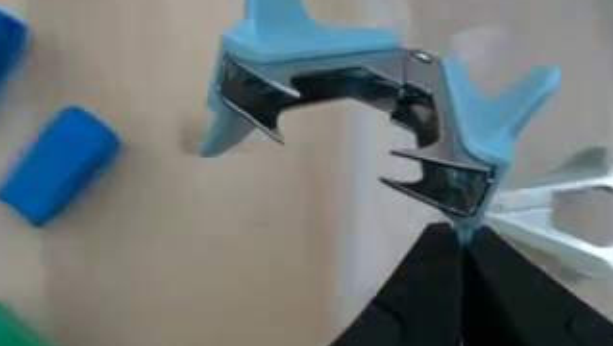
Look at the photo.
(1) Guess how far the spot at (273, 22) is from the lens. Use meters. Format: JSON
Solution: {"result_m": 0.116}
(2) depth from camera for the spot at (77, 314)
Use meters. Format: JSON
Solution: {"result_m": 0.221}
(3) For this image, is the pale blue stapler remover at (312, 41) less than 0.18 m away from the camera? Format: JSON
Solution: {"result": true}
